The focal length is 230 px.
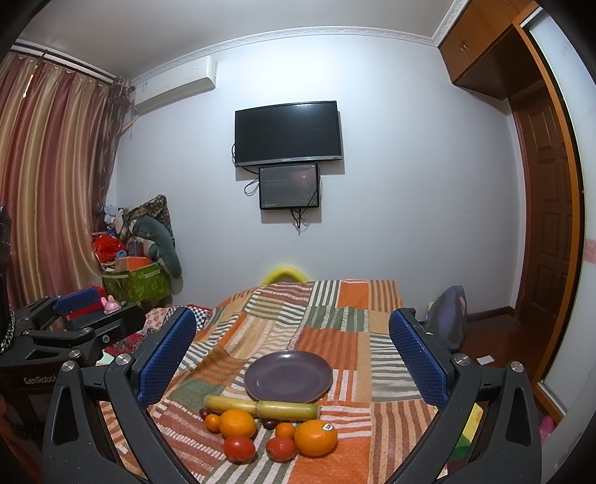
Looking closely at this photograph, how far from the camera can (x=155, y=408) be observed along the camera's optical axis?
315mm

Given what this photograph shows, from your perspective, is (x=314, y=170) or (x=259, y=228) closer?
(x=314, y=170)

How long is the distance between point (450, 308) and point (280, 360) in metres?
1.320

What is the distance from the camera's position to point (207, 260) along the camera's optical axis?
5.541 feet

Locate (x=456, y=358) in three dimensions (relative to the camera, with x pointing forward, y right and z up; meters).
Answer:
(0.067, 0.067, -0.045)

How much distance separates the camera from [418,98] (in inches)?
50.76

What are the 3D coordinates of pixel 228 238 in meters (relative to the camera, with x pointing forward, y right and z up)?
(1.640, -0.455, 0.065)

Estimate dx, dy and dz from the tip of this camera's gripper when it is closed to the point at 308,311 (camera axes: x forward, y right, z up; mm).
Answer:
(629, 57, -181)

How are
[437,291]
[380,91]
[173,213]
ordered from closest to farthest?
[380,91]
[437,291]
[173,213]

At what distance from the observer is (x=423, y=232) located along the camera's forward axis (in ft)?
4.753

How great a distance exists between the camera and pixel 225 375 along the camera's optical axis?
0.470m

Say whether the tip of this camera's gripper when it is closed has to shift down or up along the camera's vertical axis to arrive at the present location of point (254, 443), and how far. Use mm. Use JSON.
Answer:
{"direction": "down", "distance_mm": 288}

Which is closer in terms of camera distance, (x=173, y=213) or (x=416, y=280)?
(x=416, y=280)

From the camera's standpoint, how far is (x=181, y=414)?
1.029 ft

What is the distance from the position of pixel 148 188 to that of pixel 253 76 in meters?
1.280

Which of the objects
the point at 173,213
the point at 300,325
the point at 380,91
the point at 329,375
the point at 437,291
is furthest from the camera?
the point at 173,213

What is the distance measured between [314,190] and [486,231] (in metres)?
1.446

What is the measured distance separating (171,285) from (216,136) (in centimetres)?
127.4

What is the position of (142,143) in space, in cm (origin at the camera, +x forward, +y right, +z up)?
(163.4, -136.9, 94.6)

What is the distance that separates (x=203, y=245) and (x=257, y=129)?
3.118 feet

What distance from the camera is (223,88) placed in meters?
1.477

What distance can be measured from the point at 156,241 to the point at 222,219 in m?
0.558

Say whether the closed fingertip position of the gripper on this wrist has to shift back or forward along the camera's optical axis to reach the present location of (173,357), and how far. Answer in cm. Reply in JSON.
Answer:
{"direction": "back", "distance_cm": 4.3}

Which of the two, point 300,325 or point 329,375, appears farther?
point 300,325

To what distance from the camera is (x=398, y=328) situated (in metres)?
0.105

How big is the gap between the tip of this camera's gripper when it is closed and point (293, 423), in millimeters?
338

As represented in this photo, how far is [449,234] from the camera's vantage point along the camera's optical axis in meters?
1.419
